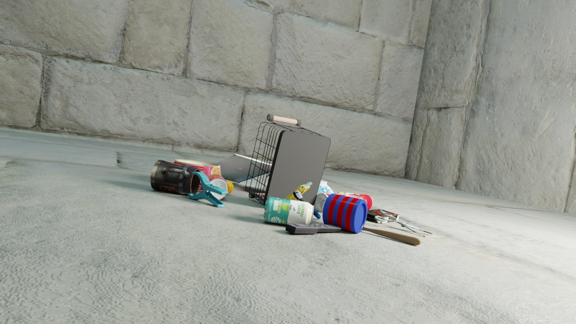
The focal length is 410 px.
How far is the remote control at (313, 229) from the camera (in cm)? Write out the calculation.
Edge pixels: (285, 229), (341, 229)
Real size across the view ~ 11.5 cm
Size in pixels = 341 - 285 = 56 px
Depth = focal length * real size / size in pixels = 410 * 11.5 / 56 = 84.2 cm
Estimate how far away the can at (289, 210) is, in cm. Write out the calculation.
Edge pixels: (264, 209), (313, 215)
Real size across the view ~ 10.4 cm
Size in pixels = sqrt((313 - 264)**2 + (215 - 209)**2) = 49 px
Depth = focal length * real size / size in pixels = 410 * 10.4 / 49 = 87.0 cm
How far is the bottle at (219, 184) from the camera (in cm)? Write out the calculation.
Edge pixels: (216, 174), (221, 199)
Real size across the view ~ 7.0 cm
Size in pixels = sqrt((221 - 216)**2 + (199 - 174)**2) = 25 px
Depth = focal length * real size / size in pixels = 410 * 7.0 / 25 = 114.8 cm
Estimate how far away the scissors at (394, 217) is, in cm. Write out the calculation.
Edge pixels: (367, 213), (432, 233)
Real size across the view ~ 17.0 cm
Size in pixels = sqrt((432 - 367)**2 + (233 - 213)**2) = 68 px
Depth = focal length * real size / size in pixels = 410 * 17.0 / 68 = 102.5 cm
